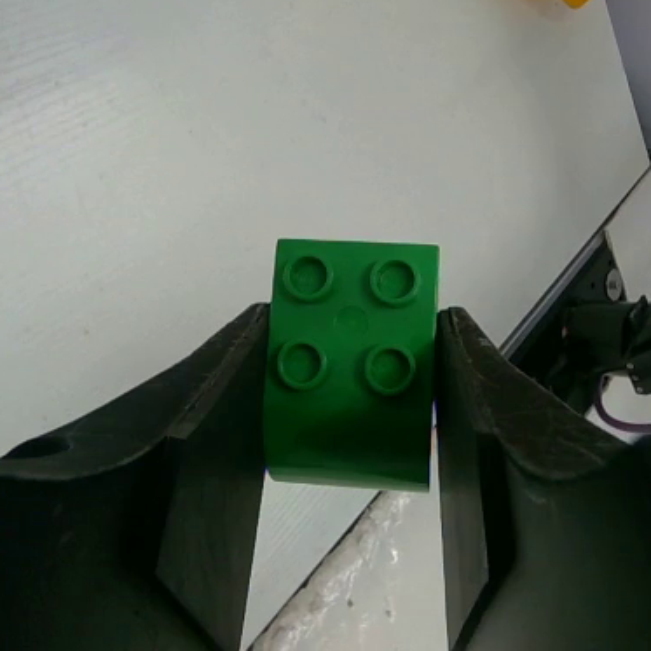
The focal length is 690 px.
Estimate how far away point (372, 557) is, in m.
0.422
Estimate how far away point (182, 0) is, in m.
0.344
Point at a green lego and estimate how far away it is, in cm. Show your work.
Pixel: (353, 306)
Edge pixels: (344, 485), (355, 242)
Span in the image = √((355 - 344)² + (485 - 242)²) = 243 px
Real span ≈ 4.6 cm
Depth = focal length · real span / span in the image = 690 · 4.6 / 243 = 13.1 cm
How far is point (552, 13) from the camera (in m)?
0.595
